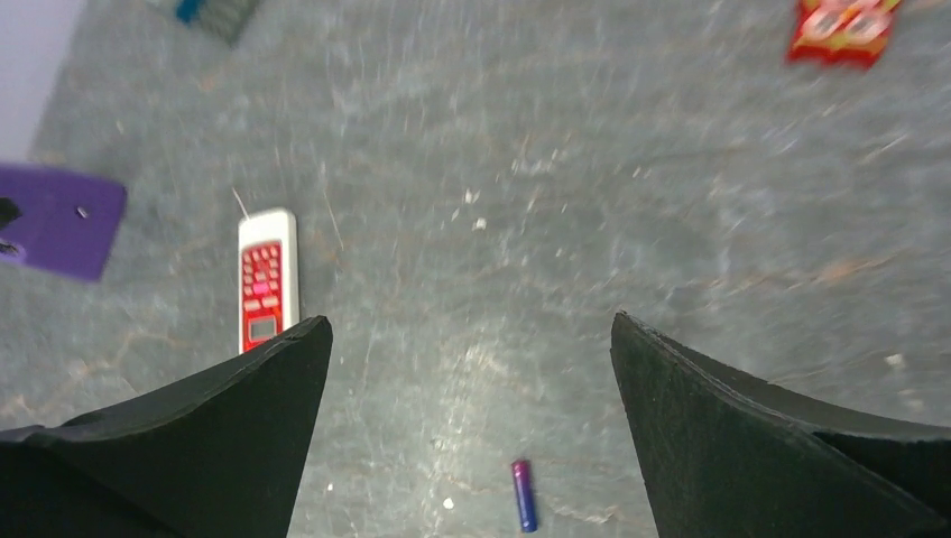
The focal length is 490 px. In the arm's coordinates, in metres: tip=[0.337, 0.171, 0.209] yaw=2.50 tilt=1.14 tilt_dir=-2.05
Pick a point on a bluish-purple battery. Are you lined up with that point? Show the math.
Bluish-purple battery: at (519, 467)
Spot straight below the gripper: (566, 357)
Gap right in the image ≈ -0.034 m
Gap up in the image ≈ -0.073 m
Image right, in the arm's axes = (cos(yaw), sin(yaw)) = (cos(2.50), sin(2.50)) = (-0.801, 0.598)
Image up, in the arm's axes = (-sin(yaw), cos(yaw)) = (-0.598, -0.801)
Move = gap right × image right + gap up × image up = -0.034 × (-0.801, 0.598) + (-0.073) × (-0.598, -0.801) = (0.071, 0.038) m
Goal = tip + move = (0.337, 0.171) + (0.071, 0.038) = (0.408, 0.209) m
Distance to move = √(0.071² + 0.038²) = 0.081 m
Lined up (within 0.02 m)? 0.081 ≥ 0.02, so no
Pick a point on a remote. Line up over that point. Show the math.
Remote: at (268, 226)
Spot straight below the gripper: (566, 357)
Gap right in the image ≈ -0.248 m
Gap up in the image ≈ 0.115 m
Image right, in the arm's axes = (cos(yaw), sin(yaw)) = (cos(2.50), sin(2.50)) = (-0.801, 0.598)
Image up, in the arm's axes = (-sin(yaw), cos(yaw)) = (-0.598, -0.801)
Move = gap right × image right + gap up × image up = -0.248 × (-0.801, 0.598) + 0.115 × (-0.598, -0.801) = (0.130, -0.240) m
Goal = tip + move = (0.337, 0.171) + (0.130, -0.240) = (0.467, -0.069) m
Distance to move = √(0.130² + (-0.240)²) = 0.273 m
Lined up already (within 0.02 m)? 0.273 ≥ 0.02, so no
